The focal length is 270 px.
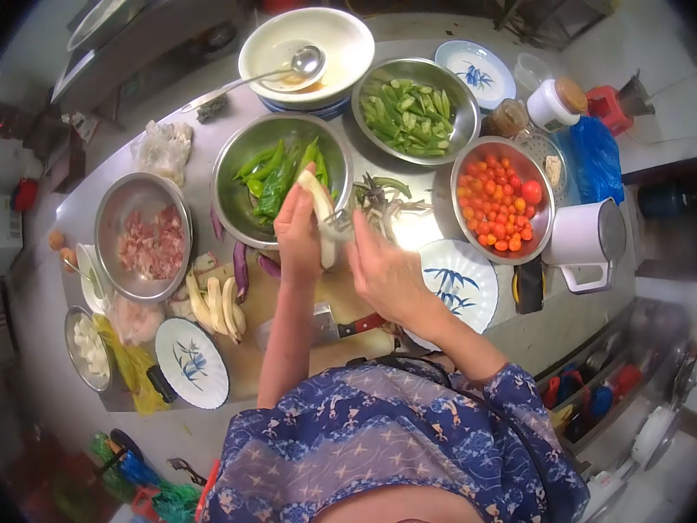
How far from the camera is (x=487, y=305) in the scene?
530 millimetres

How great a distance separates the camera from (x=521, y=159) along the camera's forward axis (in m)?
0.56

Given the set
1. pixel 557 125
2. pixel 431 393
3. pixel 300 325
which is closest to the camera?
pixel 431 393

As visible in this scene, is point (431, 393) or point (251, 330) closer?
point (431, 393)

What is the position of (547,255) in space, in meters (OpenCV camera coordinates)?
(0.498, -0.019, 0.539)

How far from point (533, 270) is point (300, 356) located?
59.8 cm

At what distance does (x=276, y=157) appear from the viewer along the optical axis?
539mm

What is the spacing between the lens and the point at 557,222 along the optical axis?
1.568ft

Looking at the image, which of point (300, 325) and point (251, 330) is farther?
point (251, 330)

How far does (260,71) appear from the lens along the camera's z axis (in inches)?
17.63

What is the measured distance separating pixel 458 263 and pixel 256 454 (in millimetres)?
514

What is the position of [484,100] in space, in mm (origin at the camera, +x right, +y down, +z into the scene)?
(352, -425, 543)

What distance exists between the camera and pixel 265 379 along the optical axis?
36.7 cm

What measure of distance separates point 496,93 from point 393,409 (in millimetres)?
761

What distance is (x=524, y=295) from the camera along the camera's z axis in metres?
0.56

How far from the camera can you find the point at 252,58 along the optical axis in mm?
424

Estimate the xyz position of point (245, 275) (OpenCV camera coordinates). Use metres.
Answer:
(-0.209, 0.027, 0.518)

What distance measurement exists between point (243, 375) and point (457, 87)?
2.940 ft

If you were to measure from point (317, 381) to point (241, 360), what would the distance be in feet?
1.04

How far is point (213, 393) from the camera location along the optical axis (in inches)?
20.41

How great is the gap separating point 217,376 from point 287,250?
391 millimetres

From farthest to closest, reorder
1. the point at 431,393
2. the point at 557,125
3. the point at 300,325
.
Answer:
the point at 557,125, the point at 300,325, the point at 431,393

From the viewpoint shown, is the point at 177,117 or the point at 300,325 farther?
the point at 177,117
